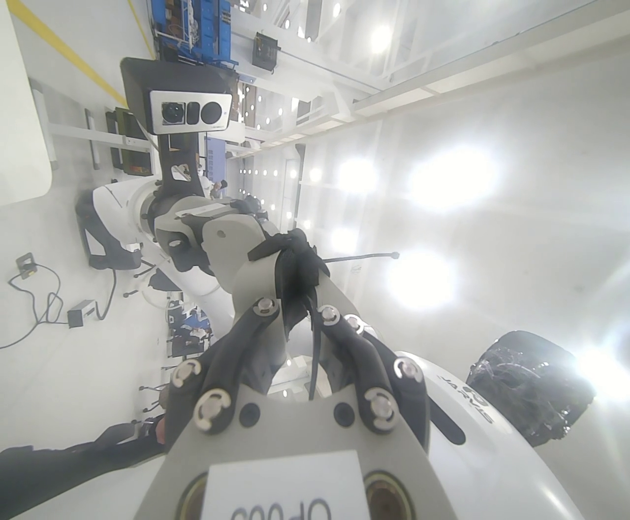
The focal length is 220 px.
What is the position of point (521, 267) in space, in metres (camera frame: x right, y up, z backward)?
(3.689, -0.146, -3.701)

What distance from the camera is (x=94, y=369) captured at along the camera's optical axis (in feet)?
6.016

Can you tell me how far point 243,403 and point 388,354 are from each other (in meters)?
0.051

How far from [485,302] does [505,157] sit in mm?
2552

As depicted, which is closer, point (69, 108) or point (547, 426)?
point (547, 426)

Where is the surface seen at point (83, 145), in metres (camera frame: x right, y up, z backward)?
(-1.765, 0.913, -1.770)

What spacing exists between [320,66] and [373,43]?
3.994 feet

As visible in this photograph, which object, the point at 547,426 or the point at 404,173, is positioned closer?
the point at 547,426

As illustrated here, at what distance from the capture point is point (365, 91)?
558.7cm

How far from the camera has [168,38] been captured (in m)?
4.147

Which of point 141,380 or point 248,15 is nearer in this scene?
point 141,380

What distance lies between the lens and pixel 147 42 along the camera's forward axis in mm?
3679

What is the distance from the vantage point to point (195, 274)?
0.349 m

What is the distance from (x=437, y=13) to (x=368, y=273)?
5.157 metres

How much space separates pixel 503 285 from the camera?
3.862 meters

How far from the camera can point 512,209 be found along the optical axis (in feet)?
12.332

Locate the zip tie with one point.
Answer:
[362, 256]

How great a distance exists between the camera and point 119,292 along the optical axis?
7.717 feet
